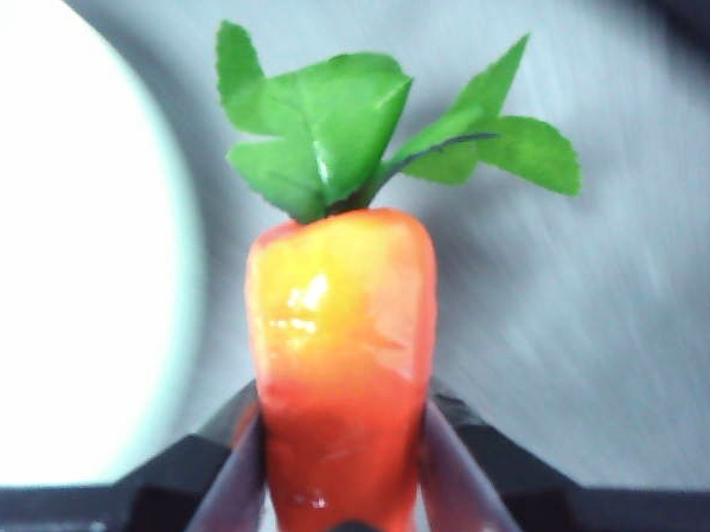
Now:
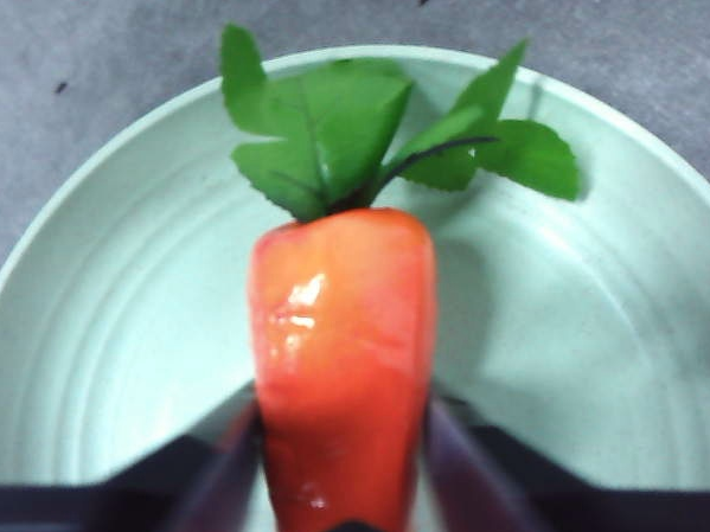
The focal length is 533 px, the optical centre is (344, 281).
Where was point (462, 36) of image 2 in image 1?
out of view
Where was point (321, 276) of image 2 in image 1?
moved
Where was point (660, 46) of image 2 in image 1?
out of view
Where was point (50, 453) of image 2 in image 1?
out of view
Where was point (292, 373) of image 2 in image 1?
moved
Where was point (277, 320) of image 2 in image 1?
moved
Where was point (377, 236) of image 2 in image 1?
moved
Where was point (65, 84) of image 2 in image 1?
out of view
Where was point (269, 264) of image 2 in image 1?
moved
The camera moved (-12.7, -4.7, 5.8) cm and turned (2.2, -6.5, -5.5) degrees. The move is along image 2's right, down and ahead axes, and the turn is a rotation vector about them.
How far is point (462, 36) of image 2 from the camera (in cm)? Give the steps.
Same point in image 1: out of view, so can't triangulate
Estimated depth ≈ 15.6 cm
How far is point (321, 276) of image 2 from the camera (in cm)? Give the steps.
Same point in image 1: it moved, so can't triangulate
Estimated depth ≈ 10.4 cm
